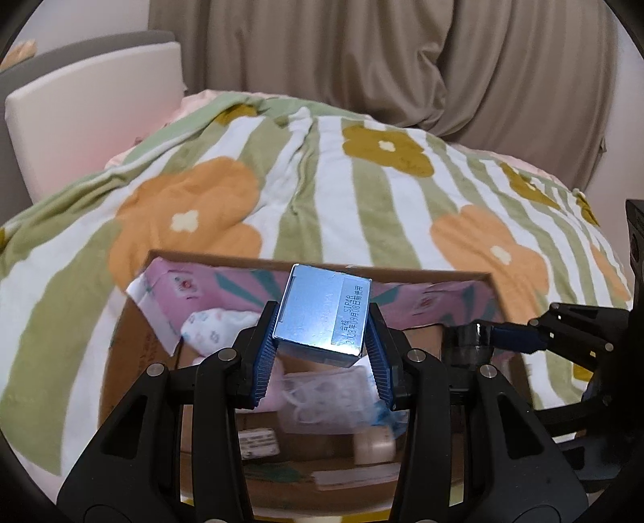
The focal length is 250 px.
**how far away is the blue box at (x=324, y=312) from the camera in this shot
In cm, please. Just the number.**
9.9

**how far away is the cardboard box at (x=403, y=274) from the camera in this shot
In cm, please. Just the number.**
18.7

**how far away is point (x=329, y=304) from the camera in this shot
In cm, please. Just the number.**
10.1

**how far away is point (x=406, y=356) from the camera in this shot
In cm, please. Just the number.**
7.5

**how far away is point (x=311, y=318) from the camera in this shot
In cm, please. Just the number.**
9.7

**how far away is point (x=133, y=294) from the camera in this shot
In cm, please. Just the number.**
14.6

